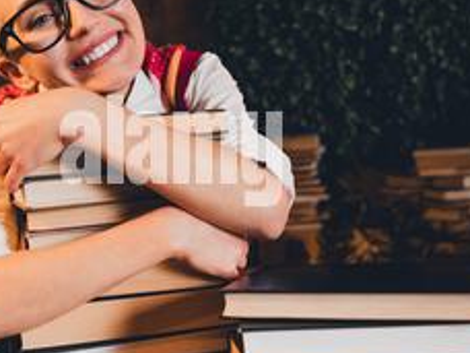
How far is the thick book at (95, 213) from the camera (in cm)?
79.5
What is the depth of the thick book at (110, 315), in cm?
75.8
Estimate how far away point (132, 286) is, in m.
0.776
